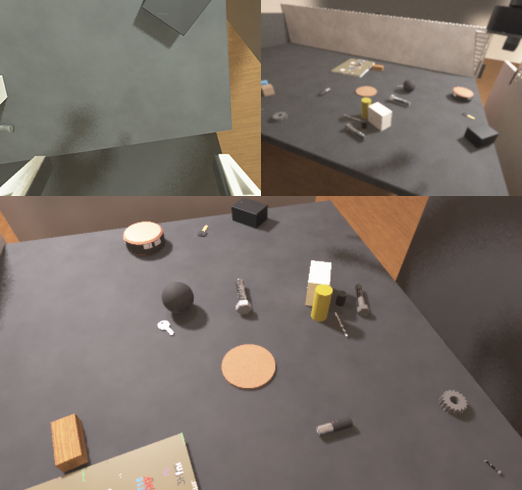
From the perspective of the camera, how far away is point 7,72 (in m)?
0.322

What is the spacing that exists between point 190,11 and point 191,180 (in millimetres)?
561

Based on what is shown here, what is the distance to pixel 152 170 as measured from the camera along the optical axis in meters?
0.716

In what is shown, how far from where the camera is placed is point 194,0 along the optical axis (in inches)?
7.88

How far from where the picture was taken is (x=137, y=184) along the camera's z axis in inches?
27.22

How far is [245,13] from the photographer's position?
0.521 meters

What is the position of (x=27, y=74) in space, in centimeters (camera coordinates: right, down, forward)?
(-14.1, -3.2, 32.1)

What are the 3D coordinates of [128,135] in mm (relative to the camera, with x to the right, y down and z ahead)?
(-3, 63, 372)

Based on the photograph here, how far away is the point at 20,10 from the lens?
267 millimetres

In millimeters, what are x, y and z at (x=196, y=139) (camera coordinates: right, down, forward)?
(234, 149, 756)

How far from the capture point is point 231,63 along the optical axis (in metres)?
0.988

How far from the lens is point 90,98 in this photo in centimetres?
33.4

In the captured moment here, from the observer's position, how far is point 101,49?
0.931 feet
